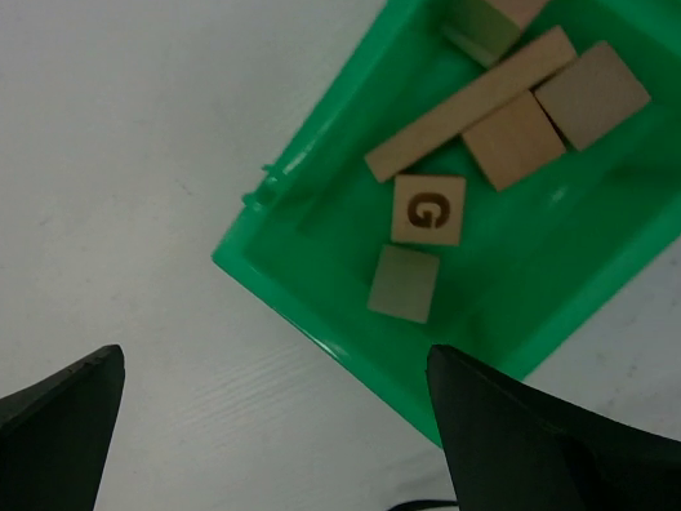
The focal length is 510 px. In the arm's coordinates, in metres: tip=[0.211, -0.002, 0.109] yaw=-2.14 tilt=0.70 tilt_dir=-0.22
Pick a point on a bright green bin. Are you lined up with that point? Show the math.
Bright green bin: pixel (298, 244)
Where the gripper would land if lowered straight down: (319, 299)
Gap right in the image ≈ -0.024 m
Gap up in the image ≈ 0.013 m
Image right, in the arm's axes = (cos(yaw), sin(yaw)) = (cos(-2.14), sin(-2.14)) = (-0.539, -0.842)
Image up, in the arm's axes = (-sin(yaw), cos(yaw)) = (0.842, -0.539)
Move = gap right · image right + gap up · image up = -0.024 · (-0.539, -0.842) + 0.013 · (0.842, -0.539) = (0.024, 0.013) m
Goal = tip + move = (0.211, -0.002) + (0.024, 0.013) = (0.235, 0.011) m
Length of the move = √(0.024² + 0.013²) = 0.027 m
Lined up (within 0.02 m)? 0.027 ≥ 0.02, so no
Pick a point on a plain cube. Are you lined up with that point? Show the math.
Plain cube: pixel (403, 281)
Where the gripper would land if lowered straight down: (319, 299)
Gap right in the image ≈ 0.029 m
Gap up in the image ≈ -0.001 m
Image right, in the arm's axes = (cos(yaw), sin(yaw)) = (cos(-2.14), sin(-2.14)) = (-0.539, -0.842)
Image up, in the arm's axes = (-sin(yaw), cos(yaw)) = (0.842, -0.539)
Move = gap right · image right + gap up · image up = 0.029 · (-0.539, -0.842) + (-0.001) · (0.842, -0.539) = (-0.016, -0.024) m
Goal = tip + move = (0.211, -0.002) + (-0.016, -0.024) = (0.195, -0.026) m
Length of the move = √((-0.016)² + (-0.024)²) = 0.029 m
Lined up (within 0.02 m)? 0.029 ≥ 0.02, so no
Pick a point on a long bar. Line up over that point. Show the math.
Long bar: pixel (468, 103)
Where the gripper would land if lowered straight down: (319, 299)
Gap right in the image ≈ 0.052 m
Gap up in the image ≈ 0.078 m
Image right, in the arm's axes = (cos(yaw), sin(yaw)) = (cos(-2.14), sin(-2.14)) = (-0.539, -0.842)
Image up, in the arm's axes = (-sin(yaw), cos(yaw)) = (0.842, -0.539)
Move = gap right · image right + gap up · image up = 0.052 · (-0.539, -0.842) + 0.078 · (0.842, -0.539) = (0.038, -0.086) m
Goal = tip + move = (0.211, -0.002) + (0.038, -0.086) = (0.249, -0.088) m
Length of the move = √(0.038² + (-0.086)²) = 0.094 m
Lined up to begin with (within 0.02 m)? 0.094 ≥ 0.02, so no
